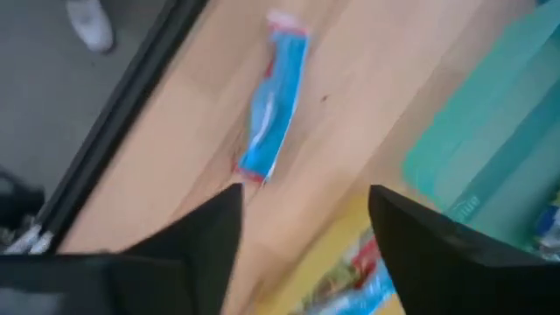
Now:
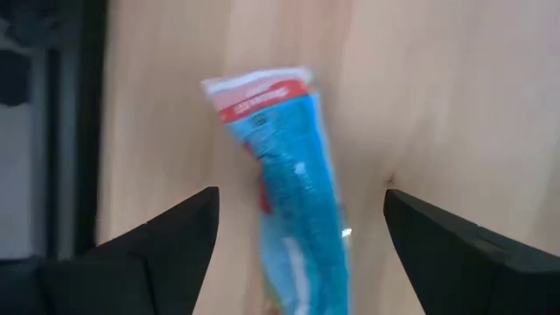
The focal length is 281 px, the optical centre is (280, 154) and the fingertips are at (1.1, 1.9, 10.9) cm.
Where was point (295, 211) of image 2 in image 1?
[282, 81]
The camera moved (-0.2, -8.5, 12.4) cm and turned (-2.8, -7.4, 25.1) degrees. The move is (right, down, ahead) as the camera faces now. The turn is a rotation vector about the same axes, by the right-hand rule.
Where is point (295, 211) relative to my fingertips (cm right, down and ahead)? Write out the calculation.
In image 1: (282, 81)
Lens distortion: small
With the camera's turn undone = (282, 81) rotated by (2.8, 7.4, -25.1) degrees = (283, 65)
Disparity in y = 65 − 211 = -146 px
Pixels from centre = 65 − 154 = -89 px
Depth = (focal length × move down − pixels from centre × move ahead) / disparity = (281 × (-8.5) − (-89) × 12.4) / (-146) = (-2388.5 − (-1103.6)) / (-146) = -1284.9 / (-146) = 8.8 cm
Right of the camera = (x − centre x) × depth / focal length = (295 − 280) × 8.8 / 281 = 0.5 cm
Down from the camera = (y − centre y) × depth / focal length = (211 − 154) × 8.8 / 281 = 1.8 cm
Offset = (right, down, depth) − fingertips = (0.5, 1.8, 8.8) − (1.1, 1.9, 10.9) = (-0.6, -0.1, -2.1) cm
Is that point where the fingertips would close? yes
